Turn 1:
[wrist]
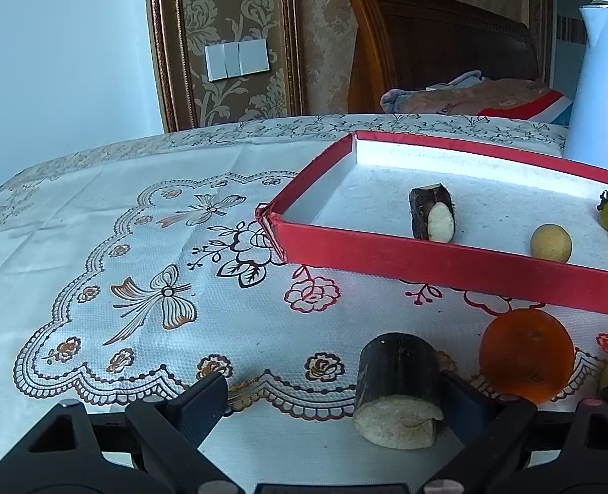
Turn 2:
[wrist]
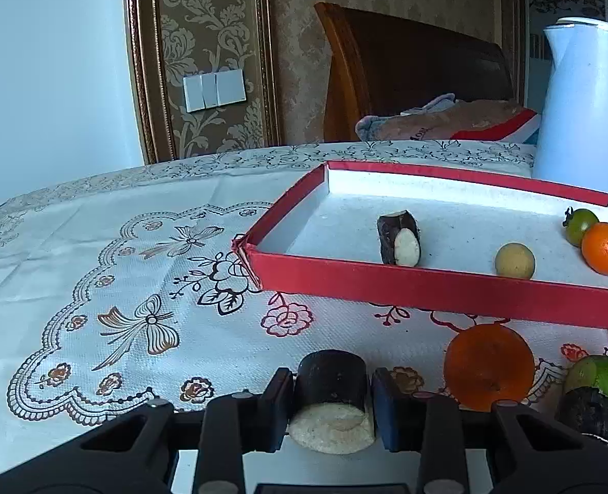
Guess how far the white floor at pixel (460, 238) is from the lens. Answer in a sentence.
The white floor at pixel (460, 238) lies at roughly 0.302m from the camera.

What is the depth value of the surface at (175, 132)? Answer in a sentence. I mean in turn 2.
In camera coordinates, the surface at (175, 132) has a depth of 0.872m.

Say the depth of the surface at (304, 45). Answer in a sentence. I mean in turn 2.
From where the picture was taken, the surface at (304, 45) is about 1.124m away.

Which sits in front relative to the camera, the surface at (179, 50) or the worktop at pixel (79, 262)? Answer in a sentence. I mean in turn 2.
Looking at the surface at (179, 50) and the worktop at pixel (79, 262), what sits nearer the lens is the worktop at pixel (79, 262).

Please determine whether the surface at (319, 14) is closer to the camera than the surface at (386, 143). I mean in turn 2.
nope

